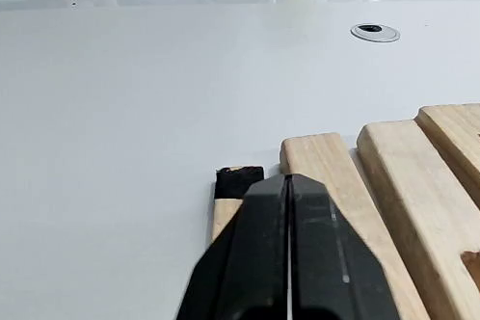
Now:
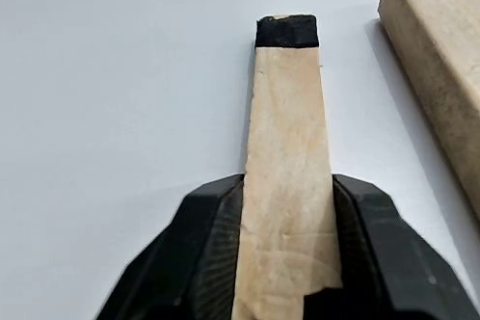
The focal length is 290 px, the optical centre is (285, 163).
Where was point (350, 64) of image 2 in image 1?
hidden
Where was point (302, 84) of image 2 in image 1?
hidden
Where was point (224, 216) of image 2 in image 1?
on the gripper
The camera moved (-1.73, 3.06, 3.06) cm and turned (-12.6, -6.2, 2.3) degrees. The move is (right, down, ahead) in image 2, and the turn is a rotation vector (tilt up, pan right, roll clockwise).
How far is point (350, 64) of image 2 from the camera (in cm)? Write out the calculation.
Match in image 1: hidden, so can't triangulate
Depth by eye ≈ 13.4 cm
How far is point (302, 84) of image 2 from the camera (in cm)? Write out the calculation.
Match in image 1: hidden, so can't triangulate
Depth by eye ≈ 11.3 cm
